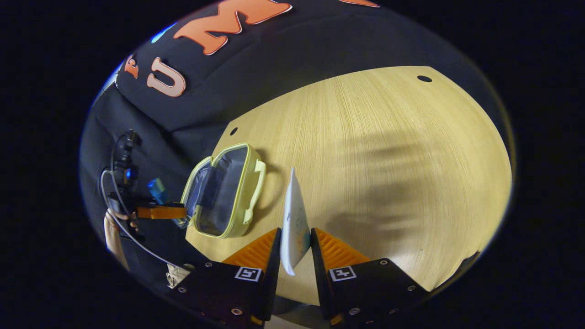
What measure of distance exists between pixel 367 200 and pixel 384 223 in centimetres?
5.3

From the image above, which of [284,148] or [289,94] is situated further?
[289,94]

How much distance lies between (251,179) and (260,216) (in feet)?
0.328

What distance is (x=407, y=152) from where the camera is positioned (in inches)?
7.81

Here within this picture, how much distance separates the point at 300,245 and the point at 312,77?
22.16 inches

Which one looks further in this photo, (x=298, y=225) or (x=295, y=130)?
(x=295, y=130)

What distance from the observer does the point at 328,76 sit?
16.76 inches

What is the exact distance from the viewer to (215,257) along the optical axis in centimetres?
31.8

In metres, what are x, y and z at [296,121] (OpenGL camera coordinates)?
(0.012, 0.157, -0.412)

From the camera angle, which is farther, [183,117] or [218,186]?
[183,117]

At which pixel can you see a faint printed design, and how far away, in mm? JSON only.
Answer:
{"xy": [295, 224], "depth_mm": 114}

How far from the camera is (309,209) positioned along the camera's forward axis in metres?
0.262

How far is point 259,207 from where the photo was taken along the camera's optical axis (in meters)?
0.329

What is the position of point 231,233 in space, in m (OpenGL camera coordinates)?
(-0.133, -0.159, -0.270)

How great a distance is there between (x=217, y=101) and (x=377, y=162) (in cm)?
66.7

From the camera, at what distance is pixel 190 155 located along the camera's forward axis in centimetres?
77.8

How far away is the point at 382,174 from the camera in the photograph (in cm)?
21.4

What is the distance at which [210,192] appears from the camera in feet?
1.331
